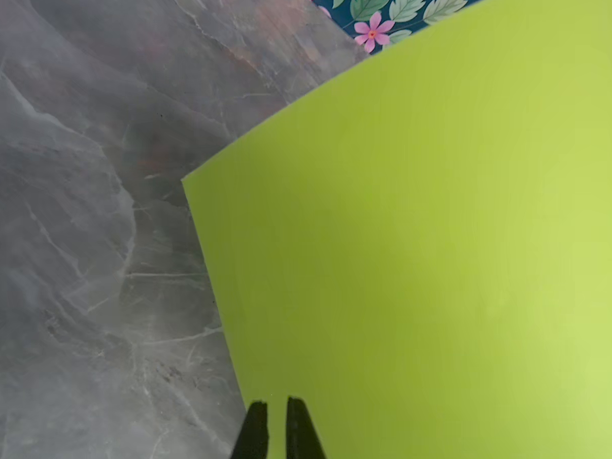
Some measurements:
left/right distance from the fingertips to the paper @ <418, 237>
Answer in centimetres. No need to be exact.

4 cm to the right.

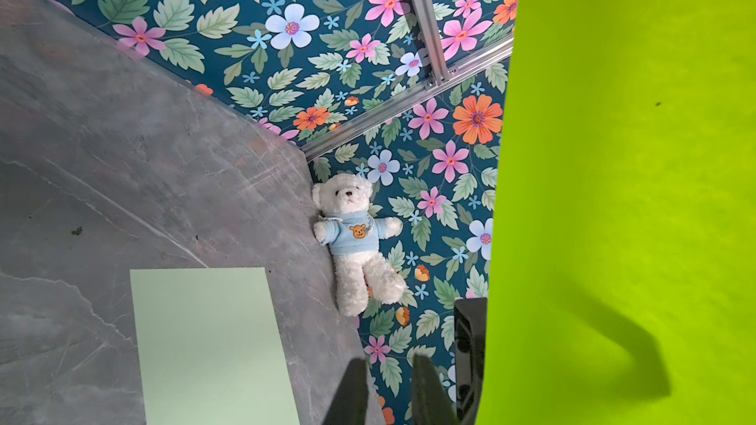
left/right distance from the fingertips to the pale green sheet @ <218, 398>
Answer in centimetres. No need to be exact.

20 cm to the left.

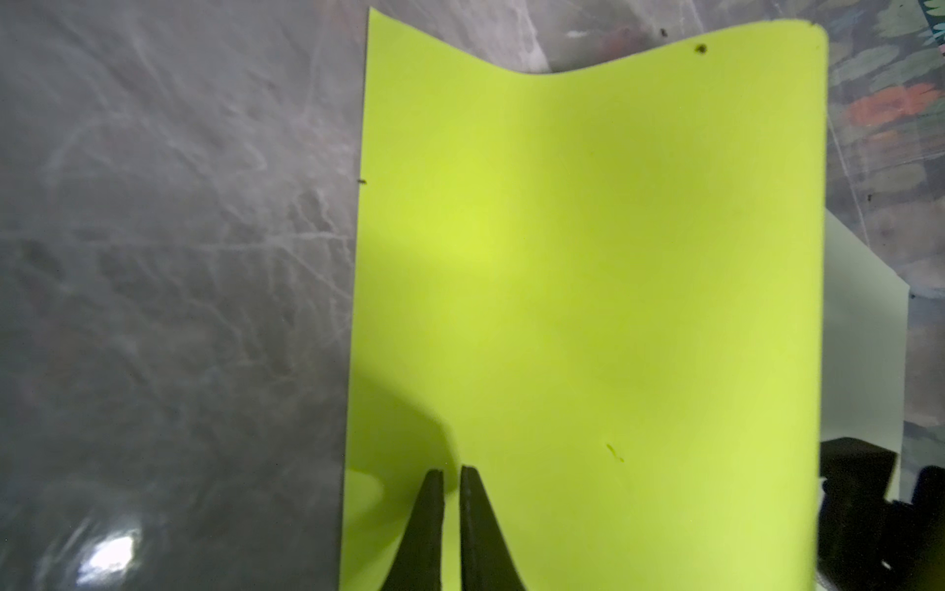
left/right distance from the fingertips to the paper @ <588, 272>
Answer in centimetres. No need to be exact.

4 cm to the right.

